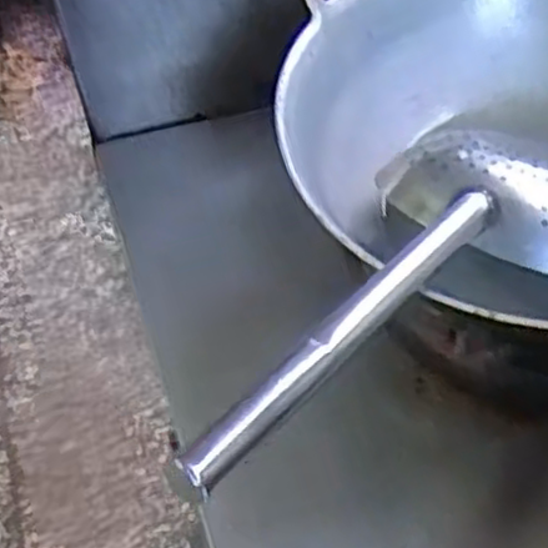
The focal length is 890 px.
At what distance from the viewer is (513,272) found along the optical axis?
0.537m

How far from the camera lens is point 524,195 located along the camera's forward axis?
0.541 meters

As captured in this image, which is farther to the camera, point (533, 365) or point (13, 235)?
point (13, 235)

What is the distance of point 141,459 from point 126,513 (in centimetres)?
9.3

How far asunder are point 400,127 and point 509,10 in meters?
0.141

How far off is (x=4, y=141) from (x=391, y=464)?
153.2cm

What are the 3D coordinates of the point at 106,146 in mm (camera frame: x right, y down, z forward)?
(-139, -108, 787)

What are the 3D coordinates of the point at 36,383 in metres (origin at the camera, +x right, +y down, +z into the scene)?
(-0.393, 0.185, 1.575)

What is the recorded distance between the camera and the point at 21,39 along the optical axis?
204.7cm

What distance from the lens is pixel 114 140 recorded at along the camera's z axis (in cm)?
78.4

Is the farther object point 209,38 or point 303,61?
point 209,38

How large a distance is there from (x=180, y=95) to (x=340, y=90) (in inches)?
7.29

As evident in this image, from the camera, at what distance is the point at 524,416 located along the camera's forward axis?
0.578m

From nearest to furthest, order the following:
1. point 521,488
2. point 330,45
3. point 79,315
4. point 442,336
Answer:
point 521,488, point 442,336, point 330,45, point 79,315

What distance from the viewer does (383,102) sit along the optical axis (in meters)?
0.708

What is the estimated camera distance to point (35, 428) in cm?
151.6

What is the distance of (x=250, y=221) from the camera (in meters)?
0.756

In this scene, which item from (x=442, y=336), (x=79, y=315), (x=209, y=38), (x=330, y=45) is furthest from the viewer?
(x=79, y=315)

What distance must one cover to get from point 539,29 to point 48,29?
1.566 m

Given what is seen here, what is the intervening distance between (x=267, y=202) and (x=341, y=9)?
0.171 metres

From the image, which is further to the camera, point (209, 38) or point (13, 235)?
point (13, 235)

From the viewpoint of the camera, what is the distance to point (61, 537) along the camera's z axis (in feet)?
4.577

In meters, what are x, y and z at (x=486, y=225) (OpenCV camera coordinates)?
(0.129, -0.030, 0.531)
